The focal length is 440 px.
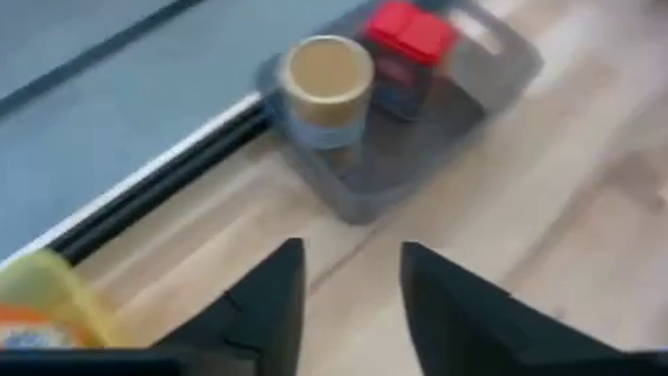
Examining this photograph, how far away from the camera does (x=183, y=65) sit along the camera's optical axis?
150.0cm

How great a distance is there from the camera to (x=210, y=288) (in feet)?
1.107

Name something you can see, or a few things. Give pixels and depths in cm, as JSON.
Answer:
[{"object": "orange packet", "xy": [6, 322], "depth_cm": 23.5}]

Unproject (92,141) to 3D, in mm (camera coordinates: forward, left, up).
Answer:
(1364, 774, 148)

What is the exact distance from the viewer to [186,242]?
35.2cm

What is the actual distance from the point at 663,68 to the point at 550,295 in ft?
0.907

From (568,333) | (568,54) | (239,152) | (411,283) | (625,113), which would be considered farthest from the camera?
(568,54)

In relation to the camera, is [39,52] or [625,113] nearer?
[625,113]

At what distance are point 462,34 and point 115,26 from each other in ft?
5.031

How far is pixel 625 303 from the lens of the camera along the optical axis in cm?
34.5

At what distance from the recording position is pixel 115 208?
0.346 metres

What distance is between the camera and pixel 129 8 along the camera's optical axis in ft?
5.171

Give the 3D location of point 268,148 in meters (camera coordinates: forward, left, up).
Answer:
(0.392, 0.059, 0.035)

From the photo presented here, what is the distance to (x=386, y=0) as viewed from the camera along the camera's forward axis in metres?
0.364

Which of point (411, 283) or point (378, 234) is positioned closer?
point (411, 283)

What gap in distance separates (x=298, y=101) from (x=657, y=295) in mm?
313

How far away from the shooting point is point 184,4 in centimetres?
162.1

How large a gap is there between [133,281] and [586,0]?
1.750ft
